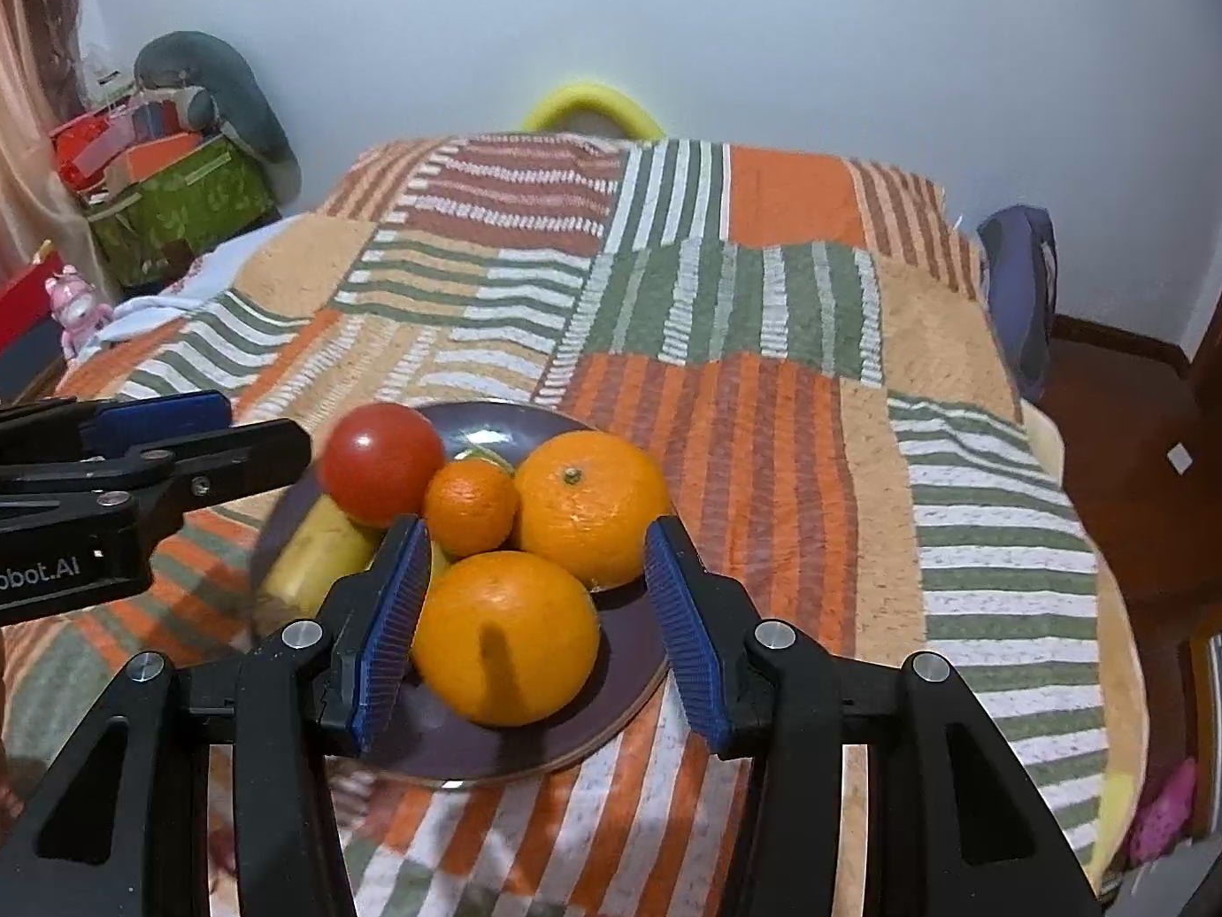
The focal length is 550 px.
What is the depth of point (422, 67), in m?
1.156
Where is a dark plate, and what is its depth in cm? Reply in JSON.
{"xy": [428, 743], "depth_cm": 17.0}
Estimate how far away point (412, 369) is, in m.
0.355
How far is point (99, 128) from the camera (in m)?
1.139
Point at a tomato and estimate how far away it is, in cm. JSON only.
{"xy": [384, 452], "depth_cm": 19.1}
